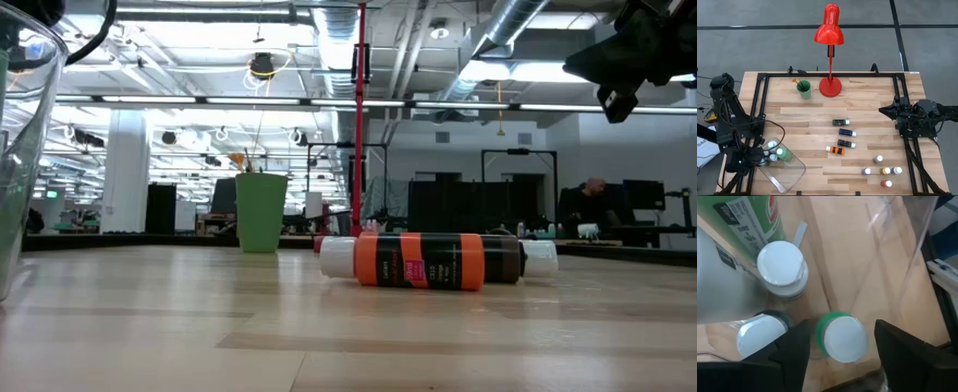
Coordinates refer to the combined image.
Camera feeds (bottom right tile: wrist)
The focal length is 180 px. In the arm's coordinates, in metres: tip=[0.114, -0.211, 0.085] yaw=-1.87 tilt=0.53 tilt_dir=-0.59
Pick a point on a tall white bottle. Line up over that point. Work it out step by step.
Tall white bottle: pixel (705, 277)
Going straight down, the gripper lands at: (847, 326)
Error right in the image: about -0.066 m
Error up in the image: about 0.020 m
Image right, in the arm's axes = (cos(yaw), sin(yaw)) = (cos(-1.87), sin(-1.87)) = (-0.295, -0.956)
Image up, in the arm's axes = (-sin(yaw), cos(yaw)) = (0.956, -0.295)
Move = error right * image right + error up * image up = -0.066 * (-0.295, -0.956) + 0.020 * (0.956, -0.295) = (0.039, 0.057) m
Target = tip + move = (0.114, -0.211) + (0.039, 0.057) = (0.153, -0.154) m
Distance to move = sqrt(0.039^2 + 0.057^2) = 0.069 m
Already lined up (within 0.02 m)? 0.069 >= 0.02, so no
